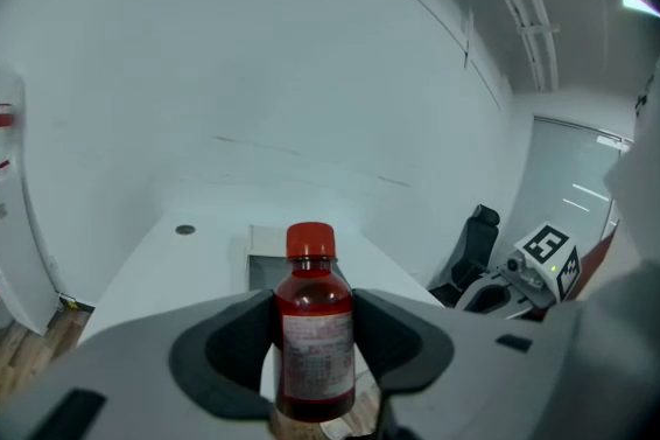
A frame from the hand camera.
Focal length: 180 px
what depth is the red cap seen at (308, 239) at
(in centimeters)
Looks like 9.5cm.

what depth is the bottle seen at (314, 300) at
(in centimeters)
Looks like 7.8cm.

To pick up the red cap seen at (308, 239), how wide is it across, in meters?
It measures about 0.019m.

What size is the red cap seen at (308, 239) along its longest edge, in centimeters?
2.6cm end to end.

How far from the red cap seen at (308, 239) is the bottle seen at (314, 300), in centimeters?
Estimated: 3.2cm.

